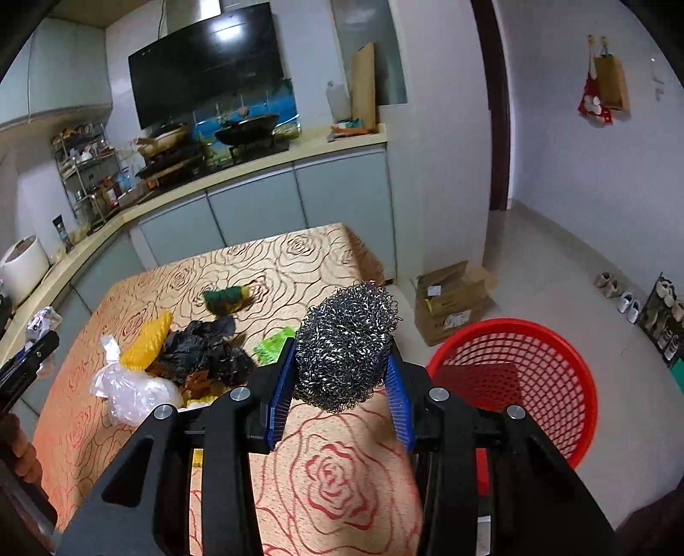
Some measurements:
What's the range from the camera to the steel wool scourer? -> 10.0 centimeters.
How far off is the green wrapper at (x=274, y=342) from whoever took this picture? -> 27.5 centimeters.
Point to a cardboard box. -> (x=451, y=300)
